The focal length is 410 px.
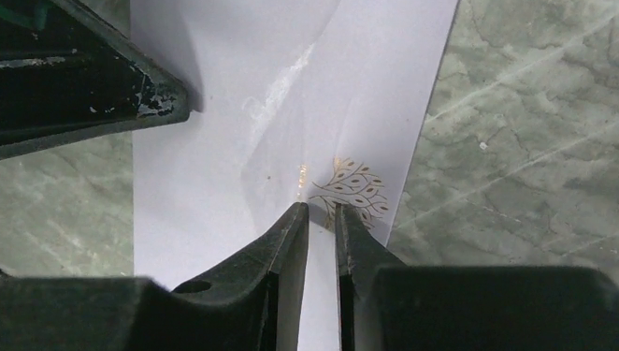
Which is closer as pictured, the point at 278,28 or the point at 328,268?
the point at 278,28

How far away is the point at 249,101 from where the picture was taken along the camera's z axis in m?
0.15

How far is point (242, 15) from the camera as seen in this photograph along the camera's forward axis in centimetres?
13.6

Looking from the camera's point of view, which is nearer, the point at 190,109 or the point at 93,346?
the point at 93,346

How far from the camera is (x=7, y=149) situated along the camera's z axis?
0.374ft

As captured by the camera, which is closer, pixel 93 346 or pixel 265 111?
pixel 93 346

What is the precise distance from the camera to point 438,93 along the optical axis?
127 millimetres

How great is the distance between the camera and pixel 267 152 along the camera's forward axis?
0.15 m

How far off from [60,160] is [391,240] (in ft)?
0.50

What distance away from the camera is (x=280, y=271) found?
8.9cm

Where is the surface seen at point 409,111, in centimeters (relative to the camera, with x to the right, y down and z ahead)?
(3.3, -2.1, 13.0)

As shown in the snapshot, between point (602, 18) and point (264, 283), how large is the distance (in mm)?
113

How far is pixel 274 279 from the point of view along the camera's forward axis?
0.271ft

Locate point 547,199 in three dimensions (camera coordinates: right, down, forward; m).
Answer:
(0.079, 0.008, 0.129)

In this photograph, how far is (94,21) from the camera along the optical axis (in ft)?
0.39

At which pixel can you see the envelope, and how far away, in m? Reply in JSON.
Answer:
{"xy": [215, 154], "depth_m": 0.161}

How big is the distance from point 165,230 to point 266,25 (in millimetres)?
103

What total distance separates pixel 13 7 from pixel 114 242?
12.0 centimetres
